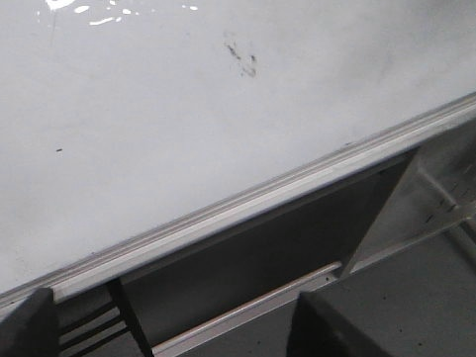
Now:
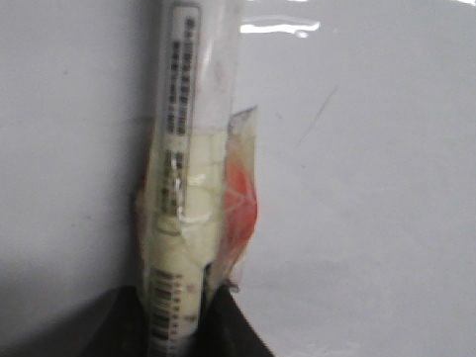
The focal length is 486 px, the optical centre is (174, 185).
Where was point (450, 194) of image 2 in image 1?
[143, 53]
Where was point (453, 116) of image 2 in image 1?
[124, 13]
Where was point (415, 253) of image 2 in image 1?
[141, 90]
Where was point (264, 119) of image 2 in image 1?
[27, 40]
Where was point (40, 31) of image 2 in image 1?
out of view
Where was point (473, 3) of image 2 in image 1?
out of view
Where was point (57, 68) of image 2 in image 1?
out of view
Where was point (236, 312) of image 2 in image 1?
on the gripper
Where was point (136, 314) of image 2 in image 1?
on the gripper
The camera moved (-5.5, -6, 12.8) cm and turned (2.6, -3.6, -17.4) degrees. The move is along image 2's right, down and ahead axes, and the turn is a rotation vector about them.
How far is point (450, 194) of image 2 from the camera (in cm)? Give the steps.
Same point in image 1: (143, 53)
Lens distortion: small
Corrected for the turn = (143, 53) rotated by (-2.6, 3.6, 17.4) degrees = (210, 77)
Parallax in x = 210 - 450 = -240 px
Pixels from centre = 210 - 174 = 36 px
Depth = (focal length * move right - pixels from centre * move ahead) / parallax = (486 * (-5.5) - 36 * 12.8) / (-240) = (-2673 - 460.8) / (-240) = -3133.8 / (-240) = 13.1 cm
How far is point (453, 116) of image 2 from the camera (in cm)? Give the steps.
Same point in image 1: (124, 13)
Lens distortion: small
Corrected for the turn = (124, 13) rotated by (-2.6, 3.6, 17.4) degrees = (204, 35)
Parallax in x = 204 - 453 = -249 px
Pixels from centre = 204 - 174 = 30 px
Depth = (focal length * move right - pixels from centre * move ahead) / parallax = (486 * (-5.5) - 30 * 12.8) / (-249) = (-2673 - 384) / (-249) = -3057 / (-249) = 12.3 cm
